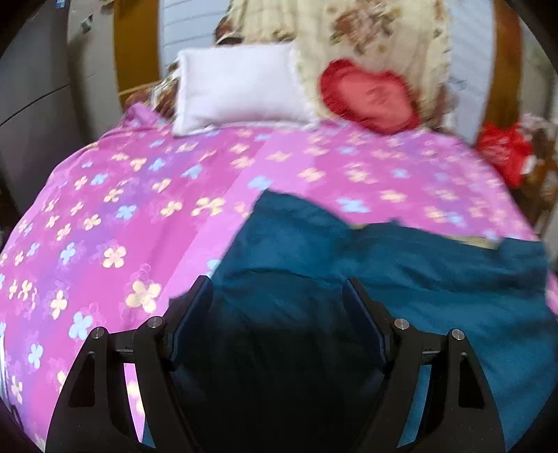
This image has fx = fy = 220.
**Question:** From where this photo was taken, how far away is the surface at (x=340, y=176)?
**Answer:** approximately 36.8 centimetres

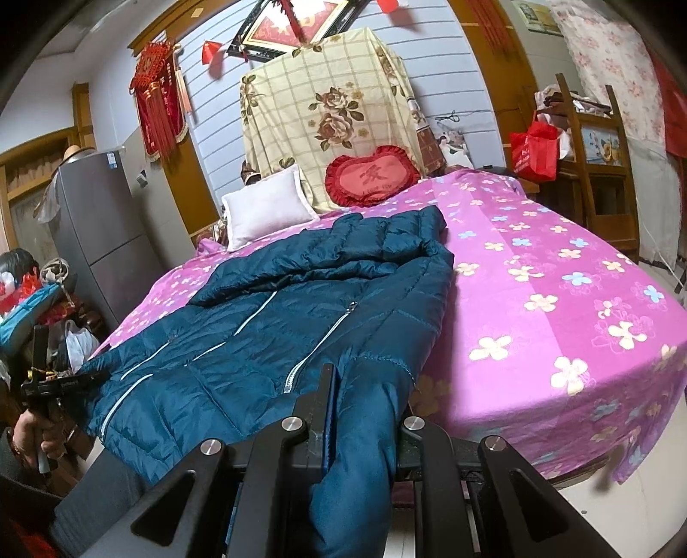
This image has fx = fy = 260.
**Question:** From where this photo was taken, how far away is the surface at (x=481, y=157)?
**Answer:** approximately 112.6 centimetres

